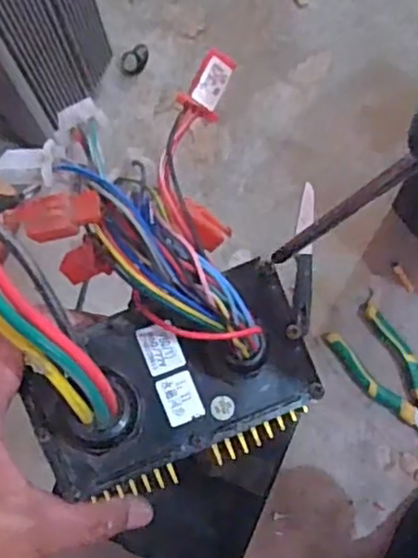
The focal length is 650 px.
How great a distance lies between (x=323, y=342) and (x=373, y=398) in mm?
86

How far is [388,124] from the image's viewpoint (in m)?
0.80

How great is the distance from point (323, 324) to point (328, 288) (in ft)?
0.14

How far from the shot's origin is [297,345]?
11.10 inches

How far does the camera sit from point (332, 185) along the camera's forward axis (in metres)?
0.80

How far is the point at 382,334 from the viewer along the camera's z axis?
0.74m

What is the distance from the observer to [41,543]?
0.25 metres

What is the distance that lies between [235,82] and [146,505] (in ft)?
2.05

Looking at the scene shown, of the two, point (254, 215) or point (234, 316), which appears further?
point (254, 215)

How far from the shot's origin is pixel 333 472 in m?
0.72

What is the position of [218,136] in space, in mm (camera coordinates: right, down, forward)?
(11, -155, 804)

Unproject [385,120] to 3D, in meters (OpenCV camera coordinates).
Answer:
(0.200, -0.171, 0.796)

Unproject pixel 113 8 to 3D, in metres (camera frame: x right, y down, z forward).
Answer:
(-0.110, -0.298, 0.836)

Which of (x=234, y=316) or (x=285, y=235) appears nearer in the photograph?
(x=234, y=316)

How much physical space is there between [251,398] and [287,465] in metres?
0.48

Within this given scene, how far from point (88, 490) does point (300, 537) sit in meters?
0.52

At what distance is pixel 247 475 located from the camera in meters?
0.47

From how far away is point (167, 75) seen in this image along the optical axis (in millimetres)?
819

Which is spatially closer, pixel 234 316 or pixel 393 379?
pixel 234 316

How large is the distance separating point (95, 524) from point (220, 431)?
6.7cm

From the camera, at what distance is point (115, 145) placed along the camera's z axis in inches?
32.19
